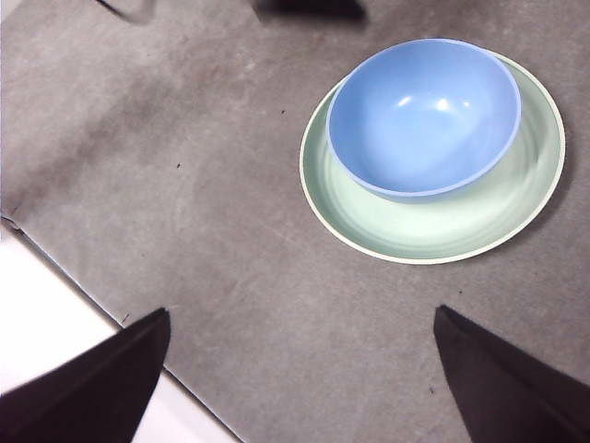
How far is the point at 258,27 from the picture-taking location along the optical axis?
0.477 meters

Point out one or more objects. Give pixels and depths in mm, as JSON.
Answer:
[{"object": "bowl", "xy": [424, 114], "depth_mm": 365}, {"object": "plate", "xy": [442, 226], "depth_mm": 321}]

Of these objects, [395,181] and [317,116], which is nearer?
[395,181]

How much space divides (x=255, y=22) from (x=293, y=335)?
358 mm

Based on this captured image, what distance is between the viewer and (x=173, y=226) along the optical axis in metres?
0.403

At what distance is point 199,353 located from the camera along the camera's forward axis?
34.4 centimetres

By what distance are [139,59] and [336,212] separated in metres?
0.346

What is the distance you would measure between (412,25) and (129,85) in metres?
0.332

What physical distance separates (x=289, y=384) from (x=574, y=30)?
1.247 feet

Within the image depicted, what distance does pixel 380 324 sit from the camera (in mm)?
310

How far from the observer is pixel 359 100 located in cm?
35.1

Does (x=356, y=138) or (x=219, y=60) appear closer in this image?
(x=356, y=138)

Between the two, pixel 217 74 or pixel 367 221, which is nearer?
pixel 367 221

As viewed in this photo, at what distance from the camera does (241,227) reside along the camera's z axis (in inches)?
14.95

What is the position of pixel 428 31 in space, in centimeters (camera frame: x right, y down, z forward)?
(12.2, -18.3, 40.6)

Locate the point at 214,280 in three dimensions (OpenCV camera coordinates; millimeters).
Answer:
(-78, 53, 367)

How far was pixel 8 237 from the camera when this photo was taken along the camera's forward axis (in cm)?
46.1

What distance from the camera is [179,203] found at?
41.2 cm
